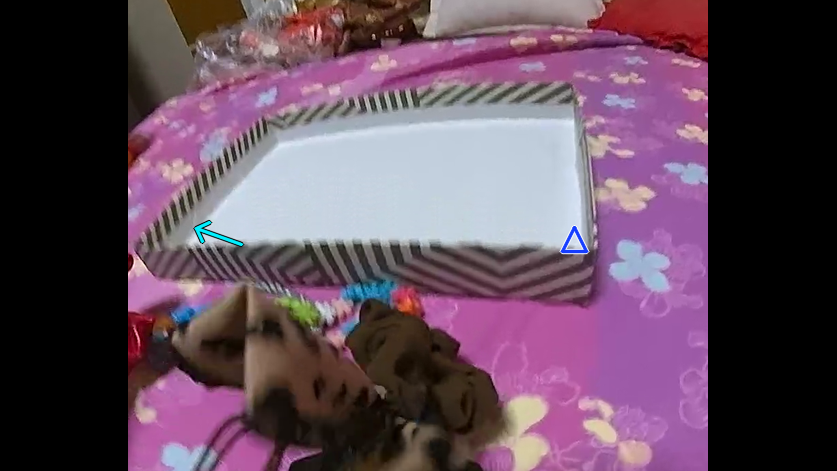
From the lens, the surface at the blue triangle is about 23.3 cm away.
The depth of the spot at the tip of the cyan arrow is 34.6 cm.
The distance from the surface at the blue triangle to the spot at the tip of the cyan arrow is 31.3 cm.
